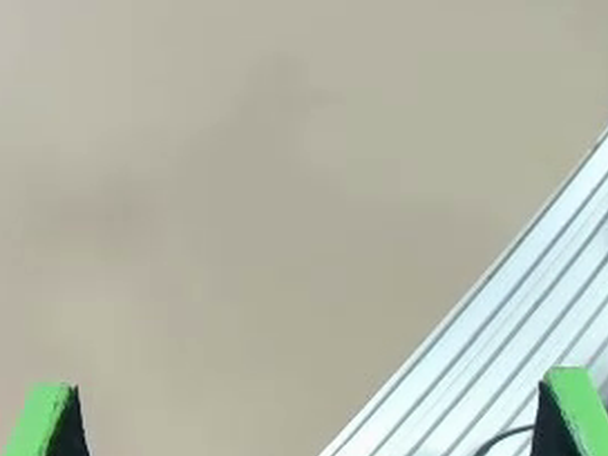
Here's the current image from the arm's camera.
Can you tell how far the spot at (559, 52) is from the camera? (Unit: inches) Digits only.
31

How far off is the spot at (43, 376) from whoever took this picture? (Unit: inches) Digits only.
27

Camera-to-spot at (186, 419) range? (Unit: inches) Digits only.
27

